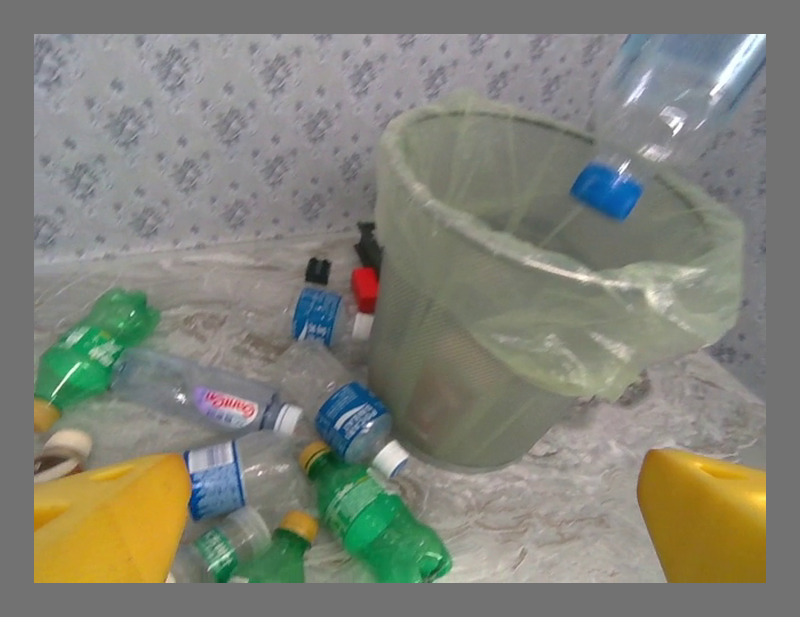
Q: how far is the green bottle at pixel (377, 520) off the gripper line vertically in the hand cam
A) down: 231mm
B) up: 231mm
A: A) down: 231mm
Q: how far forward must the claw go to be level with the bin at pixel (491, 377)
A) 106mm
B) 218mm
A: B) 218mm
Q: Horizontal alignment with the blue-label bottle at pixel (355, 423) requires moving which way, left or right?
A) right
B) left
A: B) left
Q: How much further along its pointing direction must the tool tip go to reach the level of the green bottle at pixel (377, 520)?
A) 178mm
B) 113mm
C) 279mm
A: A) 178mm
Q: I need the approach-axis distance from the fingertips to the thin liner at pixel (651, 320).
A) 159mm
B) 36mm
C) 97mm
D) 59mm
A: A) 159mm
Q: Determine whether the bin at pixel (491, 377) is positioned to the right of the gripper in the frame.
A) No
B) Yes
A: B) Yes
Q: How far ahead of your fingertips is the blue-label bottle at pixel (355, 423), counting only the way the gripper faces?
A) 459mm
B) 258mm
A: B) 258mm
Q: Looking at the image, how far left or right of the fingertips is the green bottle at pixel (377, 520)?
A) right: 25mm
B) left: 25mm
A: B) left: 25mm
